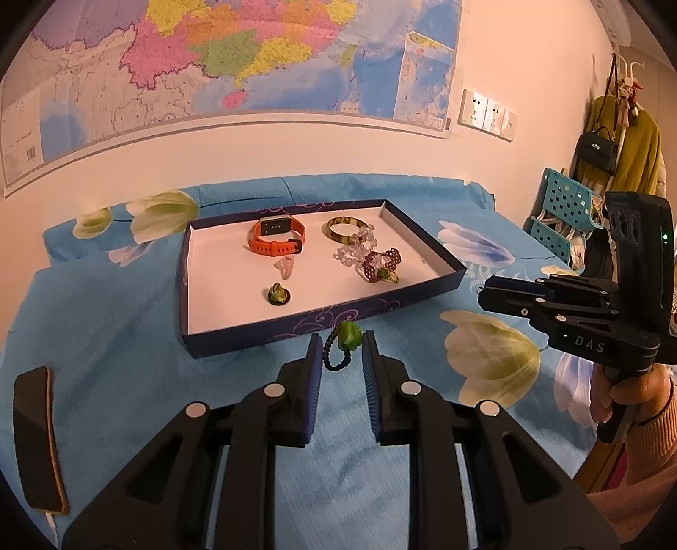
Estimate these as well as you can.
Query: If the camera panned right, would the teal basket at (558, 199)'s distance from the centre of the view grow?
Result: No.
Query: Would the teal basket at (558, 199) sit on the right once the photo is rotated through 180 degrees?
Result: No.
